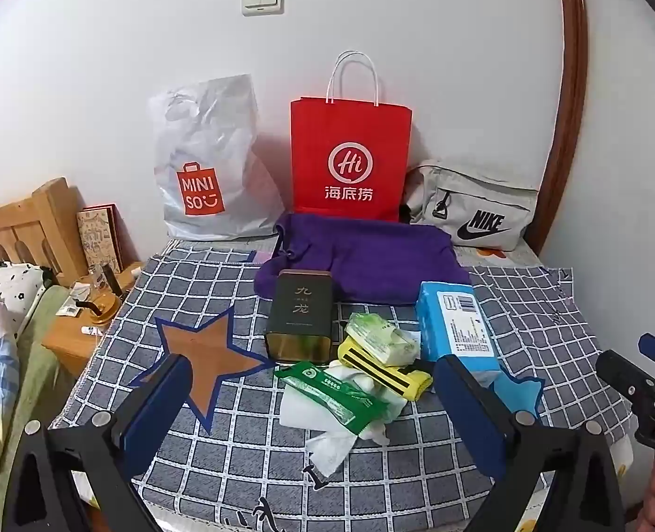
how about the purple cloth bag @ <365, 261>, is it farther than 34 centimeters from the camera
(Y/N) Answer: Y
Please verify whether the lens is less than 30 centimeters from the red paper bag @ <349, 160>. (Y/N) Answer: N
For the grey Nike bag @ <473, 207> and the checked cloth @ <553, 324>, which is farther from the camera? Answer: the grey Nike bag
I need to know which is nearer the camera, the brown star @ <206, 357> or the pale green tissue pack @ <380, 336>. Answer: the pale green tissue pack
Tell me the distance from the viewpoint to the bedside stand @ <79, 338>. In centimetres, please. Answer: 51.1 centimeters
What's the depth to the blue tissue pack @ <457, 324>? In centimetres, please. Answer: 35.0 centimeters
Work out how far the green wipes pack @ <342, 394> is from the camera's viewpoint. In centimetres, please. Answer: 27.4 centimeters
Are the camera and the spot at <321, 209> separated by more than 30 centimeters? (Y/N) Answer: Y
